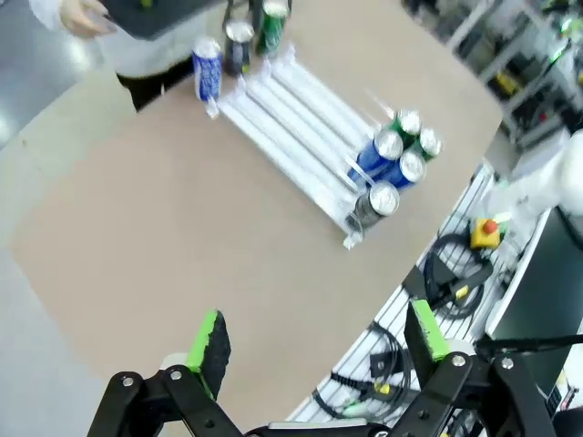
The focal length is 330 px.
> the camera and the spot at column 415, row 76 more than 50 cm apart?
A) Yes
B) No
A)
> depth of the spot at column 421, row 99
A) 149.1 cm
B) 298.6 cm
C) 74.5 cm
D) 597.8 cm
C)
> What distance is the spot at column 76, row 220 from the camera at?
A) 13.6 cm
B) 21.1 cm
C) 51.1 cm
D) 32.8 cm
C)
> Is the camera more than 40 cm away from the spot at column 97, row 329?
A) Yes
B) No
A)
> how far away is the spot at column 254, row 243 from the camera in this shot
A) 28.1 cm
B) 57.1 cm
B)
> Which lies at a shorter distance from the camera: the spot at column 236, row 243 or the spot at column 539, row 259?
A) the spot at column 236, row 243
B) the spot at column 539, row 259
A)
